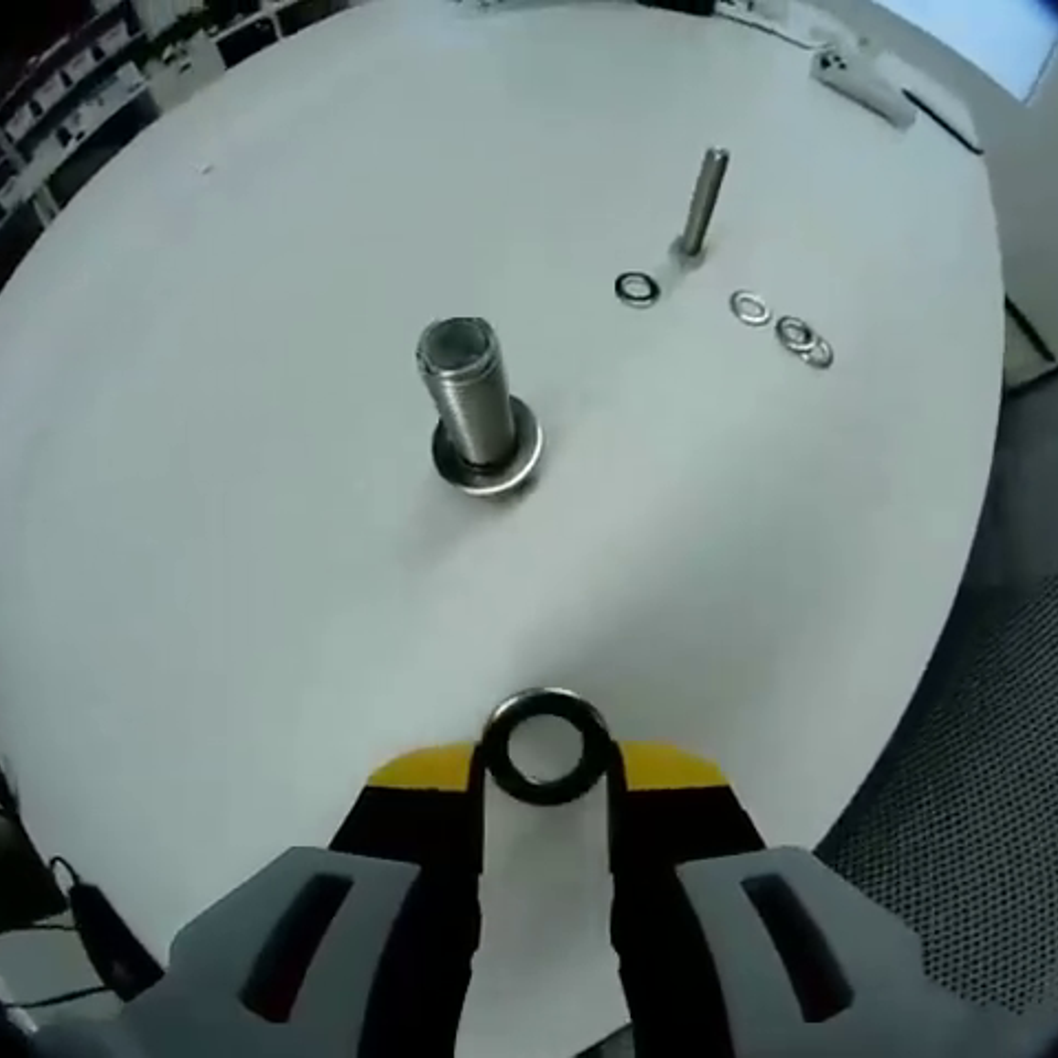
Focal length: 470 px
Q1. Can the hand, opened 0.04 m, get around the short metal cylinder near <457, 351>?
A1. Yes

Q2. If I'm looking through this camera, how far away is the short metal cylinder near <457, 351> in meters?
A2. It's about 0.102 m away.

